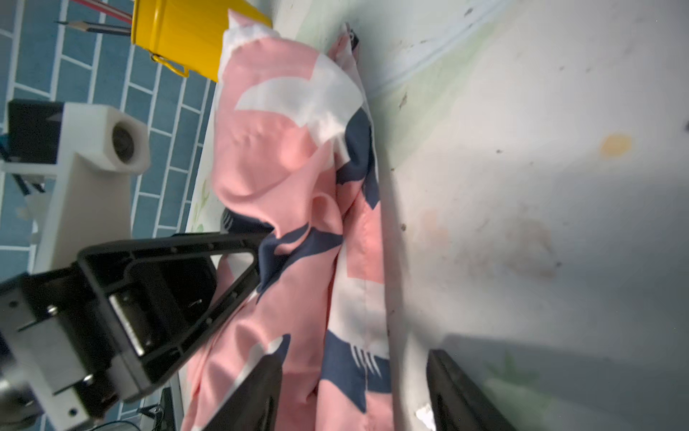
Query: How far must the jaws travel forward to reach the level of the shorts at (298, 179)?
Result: 0.041 m
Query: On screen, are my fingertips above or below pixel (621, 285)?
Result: below
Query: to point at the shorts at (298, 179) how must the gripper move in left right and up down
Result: 0.022 m to the left; 0.055 m up
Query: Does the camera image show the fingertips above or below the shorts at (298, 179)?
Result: below
